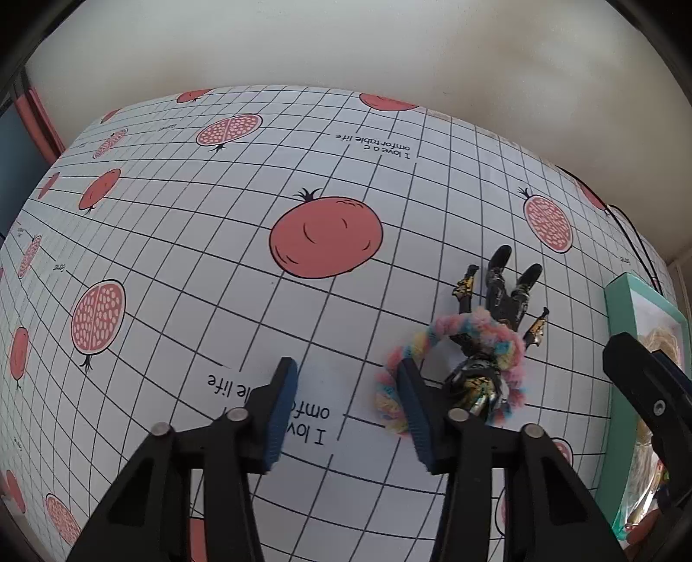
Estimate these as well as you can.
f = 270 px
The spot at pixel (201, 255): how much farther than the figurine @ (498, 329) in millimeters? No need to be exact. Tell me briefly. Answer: 49 mm.
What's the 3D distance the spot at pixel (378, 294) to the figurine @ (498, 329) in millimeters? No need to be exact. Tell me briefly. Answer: ~67 mm
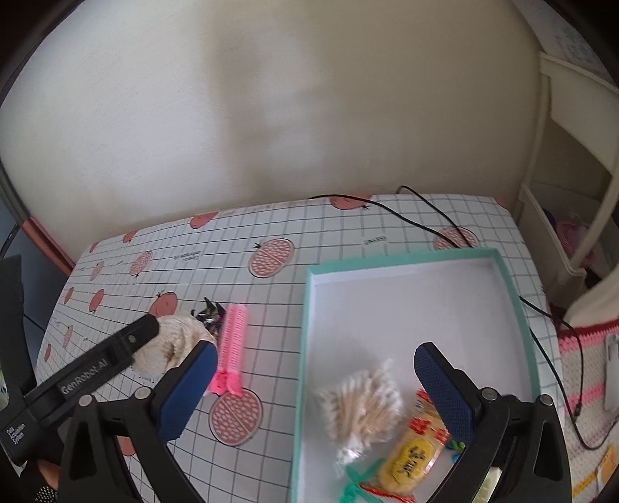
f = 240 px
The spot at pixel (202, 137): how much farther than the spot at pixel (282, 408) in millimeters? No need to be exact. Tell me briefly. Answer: 163 mm.
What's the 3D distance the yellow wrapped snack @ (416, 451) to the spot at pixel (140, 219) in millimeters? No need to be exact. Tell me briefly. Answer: ~814 mm
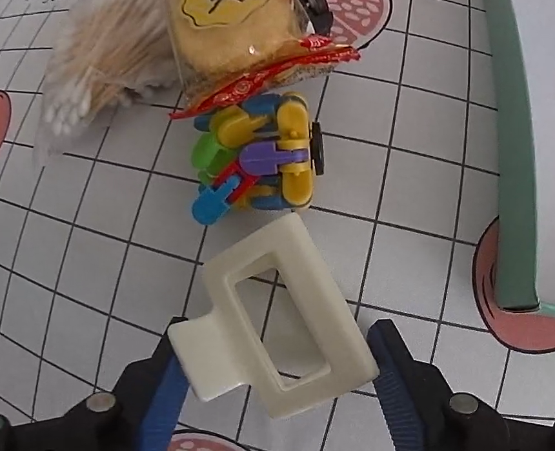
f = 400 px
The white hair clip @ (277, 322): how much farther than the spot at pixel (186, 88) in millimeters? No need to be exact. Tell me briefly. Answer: 22 mm.
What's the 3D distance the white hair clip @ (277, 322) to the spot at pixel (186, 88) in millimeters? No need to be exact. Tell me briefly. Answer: ~81 mm
